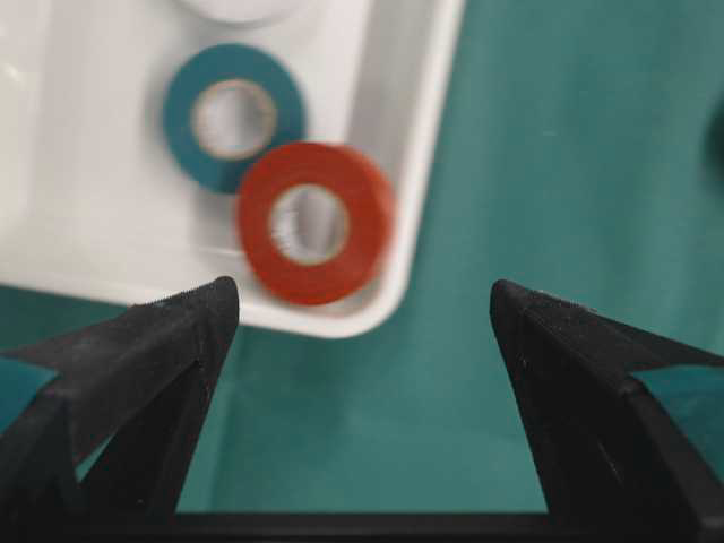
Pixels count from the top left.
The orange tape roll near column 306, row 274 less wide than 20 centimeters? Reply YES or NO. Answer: YES
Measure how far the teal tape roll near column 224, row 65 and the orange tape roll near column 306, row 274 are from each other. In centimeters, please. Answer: 10.7 centimeters
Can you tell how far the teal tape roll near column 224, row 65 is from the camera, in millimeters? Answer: 339 millimeters
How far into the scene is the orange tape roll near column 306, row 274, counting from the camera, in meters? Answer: 0.327 meters
